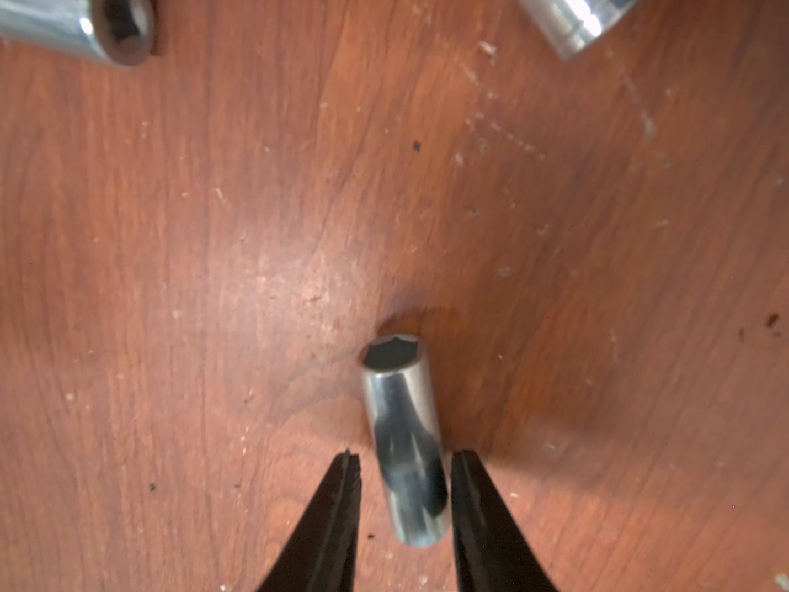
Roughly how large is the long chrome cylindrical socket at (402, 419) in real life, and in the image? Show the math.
True size ~ 5.0 cm
Opposite edges: (388, 336), (424, 547)
Size in pixels = sqrt((424 - 388)**2 + (547 - 336)**2) = 214 px
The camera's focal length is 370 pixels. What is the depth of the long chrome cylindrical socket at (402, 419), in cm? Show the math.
Depth = focal length * true size / size in pixels = 370 * 5.0 / 214 = 8.6 cm
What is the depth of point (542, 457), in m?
0.10
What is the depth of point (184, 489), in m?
0.12
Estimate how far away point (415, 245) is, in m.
0.09
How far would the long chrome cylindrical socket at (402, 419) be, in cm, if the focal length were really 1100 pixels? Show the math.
Depth = focal length * true size / size in pixels = 1100 * 5.0 / 214 = 25.7 cm
